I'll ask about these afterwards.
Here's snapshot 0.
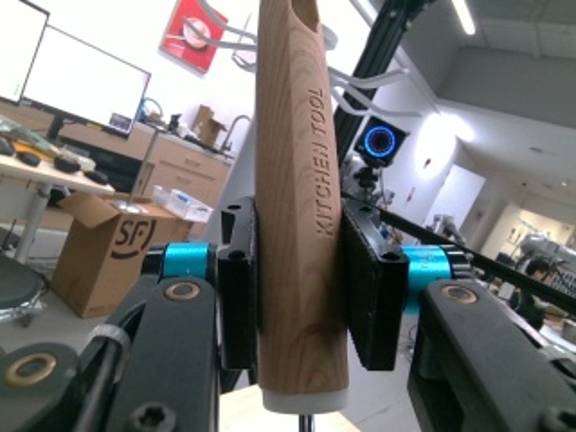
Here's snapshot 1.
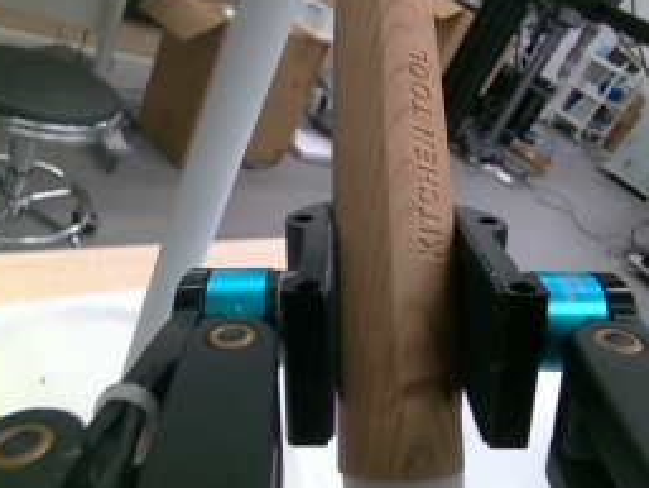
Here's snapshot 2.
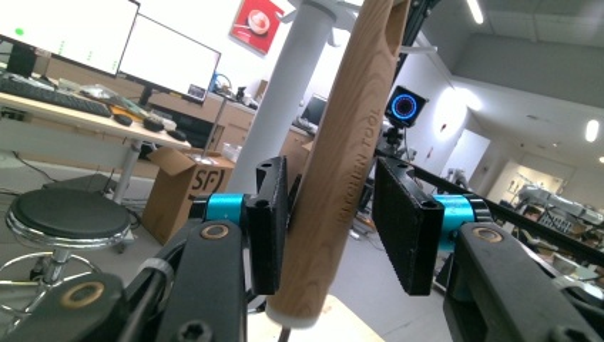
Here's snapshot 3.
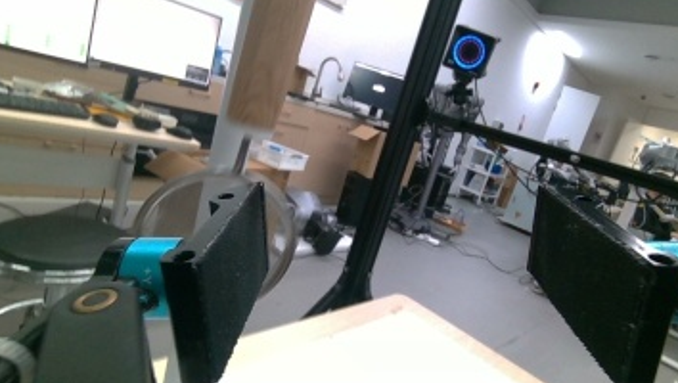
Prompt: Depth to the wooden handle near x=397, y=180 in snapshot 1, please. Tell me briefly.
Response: Maybe 0.10 m.

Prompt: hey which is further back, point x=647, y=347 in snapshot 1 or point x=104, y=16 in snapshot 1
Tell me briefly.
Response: point x=104, y=16 in snapshot 1

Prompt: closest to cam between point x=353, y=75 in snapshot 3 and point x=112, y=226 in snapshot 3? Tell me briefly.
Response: I'd say point x=112, y=226 in snapshot 3.

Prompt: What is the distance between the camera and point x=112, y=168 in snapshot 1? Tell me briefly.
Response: I'd estimate 1.70 m.

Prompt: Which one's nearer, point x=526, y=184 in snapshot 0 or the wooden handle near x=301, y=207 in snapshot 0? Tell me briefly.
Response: The wooden handle near x=301, y=207 in snapshot 0, I think.

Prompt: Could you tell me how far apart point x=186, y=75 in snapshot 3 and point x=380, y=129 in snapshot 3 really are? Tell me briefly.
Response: About 2.14 m, straight-line.

